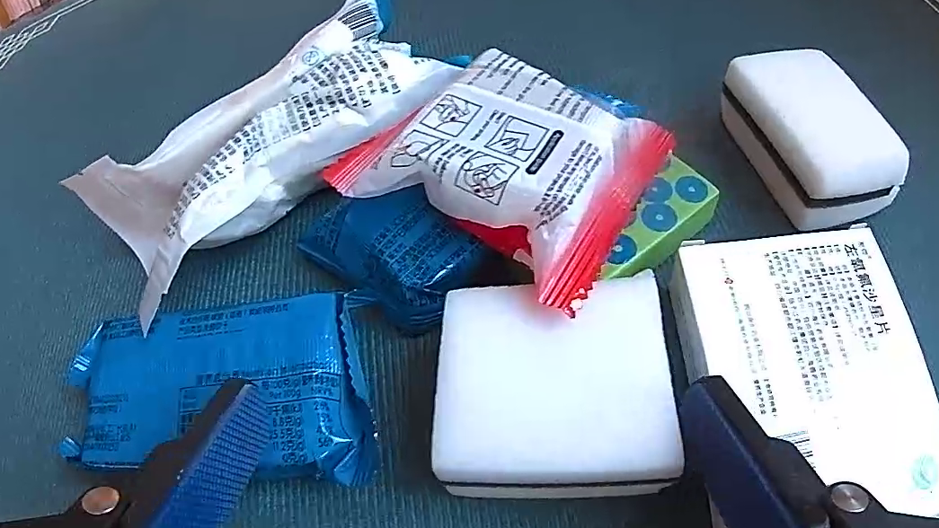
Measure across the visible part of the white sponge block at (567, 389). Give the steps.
Actual span ≈ 4.9 cm
Edge pixels: (435, 402), (671, 380)
Apparent span = √((671 − 435)² + (402 − 380)²) = 237 px
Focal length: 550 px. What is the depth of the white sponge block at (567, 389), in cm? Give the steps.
Distance = focal length × actual span / apparent span = 550 × 4.9 / 237 = 11.4 cm
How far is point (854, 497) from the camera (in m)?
0.065
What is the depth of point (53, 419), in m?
0.138
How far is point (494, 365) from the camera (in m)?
0.112
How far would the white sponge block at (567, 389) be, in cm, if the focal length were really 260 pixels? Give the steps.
Distance = focal length × actual span / apparent span = 260 × 4.9 / 237 = 5.4 cm
